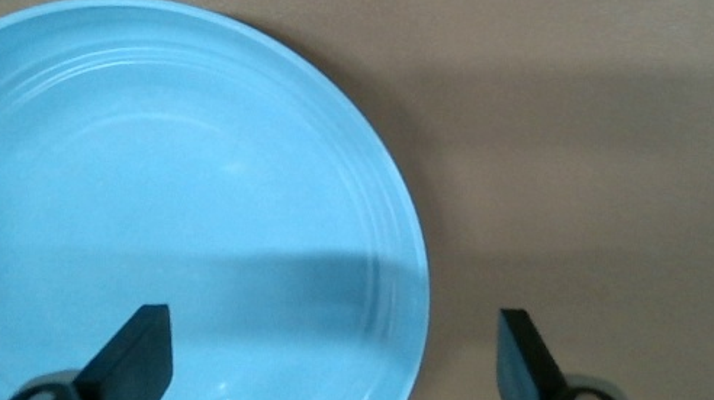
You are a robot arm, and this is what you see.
1. fingers -> the blue plate @ (157, 219): lateral, vertical, depth?
[A] right 6.8cm, up 1.9cm, forward 4.0cm
[B] left 6.8cm, up 1.9cm, forward 4.0cm
[B] left 6.8cm, up 1.9cm, forward 4.0cm
